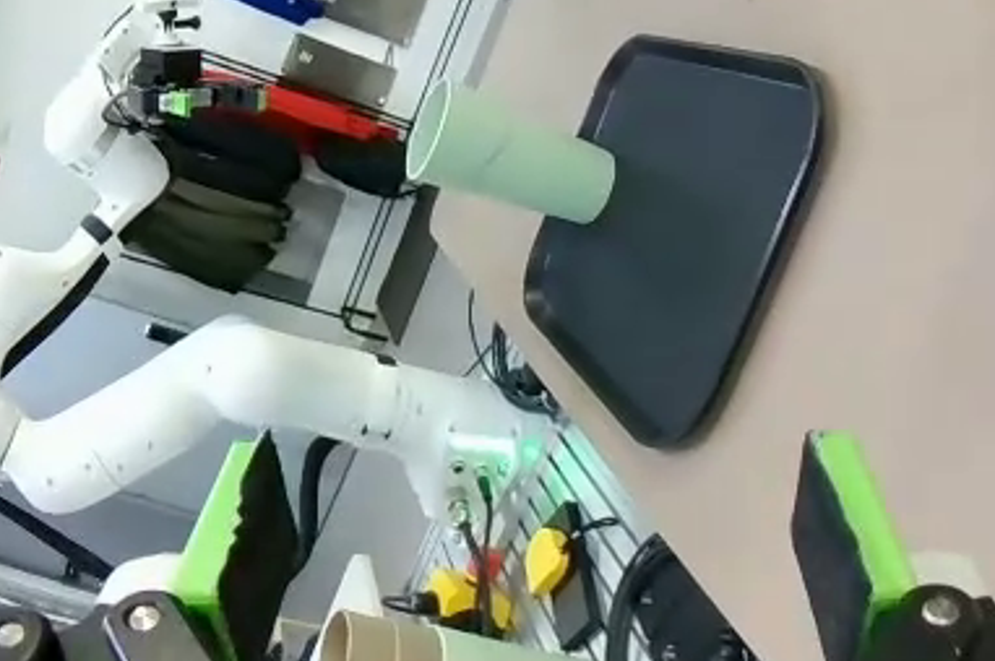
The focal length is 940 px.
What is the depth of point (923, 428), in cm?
39.9
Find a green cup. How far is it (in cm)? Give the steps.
Position in the image: (477, 147)
Edge pixels: (415, 127), (612, 177)
Size in the image = √((612 - 415)² + (177 - 127)²) = 203 px
True size ≈ 16.8 cm
Depth = focal length · true size / size in the image = 940 · 16.8 / 203 = 77.8 cm
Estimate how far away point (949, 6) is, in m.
0.468
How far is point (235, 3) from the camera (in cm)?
416.1
